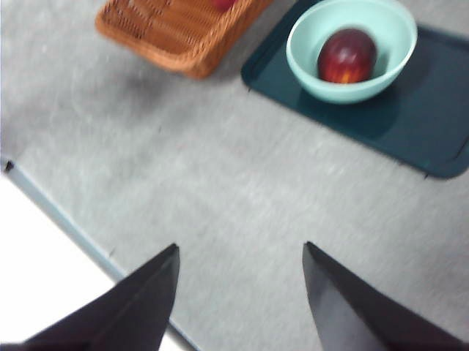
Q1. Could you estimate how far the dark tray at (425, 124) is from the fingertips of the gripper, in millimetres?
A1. 284

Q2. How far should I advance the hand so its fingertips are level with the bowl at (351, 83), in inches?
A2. 9.2

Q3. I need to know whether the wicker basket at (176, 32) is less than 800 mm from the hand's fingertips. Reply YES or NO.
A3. YES

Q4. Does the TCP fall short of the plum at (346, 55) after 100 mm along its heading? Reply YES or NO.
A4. YES

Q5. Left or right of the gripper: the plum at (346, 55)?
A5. right

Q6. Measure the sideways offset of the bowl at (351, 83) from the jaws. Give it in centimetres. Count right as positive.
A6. 10.9

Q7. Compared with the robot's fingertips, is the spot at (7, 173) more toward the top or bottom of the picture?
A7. top

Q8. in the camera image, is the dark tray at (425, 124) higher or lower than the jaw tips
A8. higher

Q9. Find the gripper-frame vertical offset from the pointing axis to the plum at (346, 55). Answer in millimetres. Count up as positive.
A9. 64

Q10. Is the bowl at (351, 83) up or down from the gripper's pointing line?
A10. up

